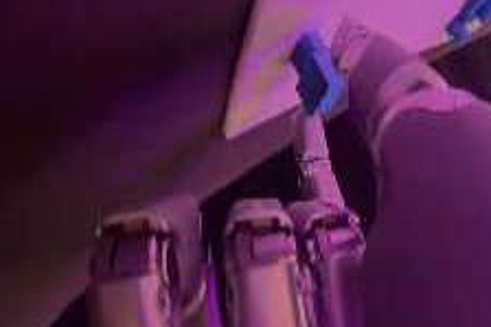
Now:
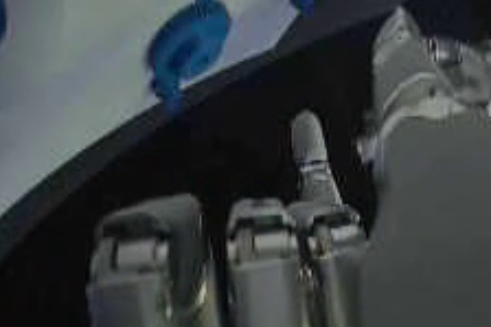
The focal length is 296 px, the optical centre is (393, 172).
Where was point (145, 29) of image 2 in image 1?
out of view
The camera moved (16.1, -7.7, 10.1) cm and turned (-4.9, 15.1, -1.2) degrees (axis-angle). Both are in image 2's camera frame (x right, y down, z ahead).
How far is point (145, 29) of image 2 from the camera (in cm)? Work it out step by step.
In image 1: out of view, so can't triangulate
Estimated depth ~ 12.7 cm
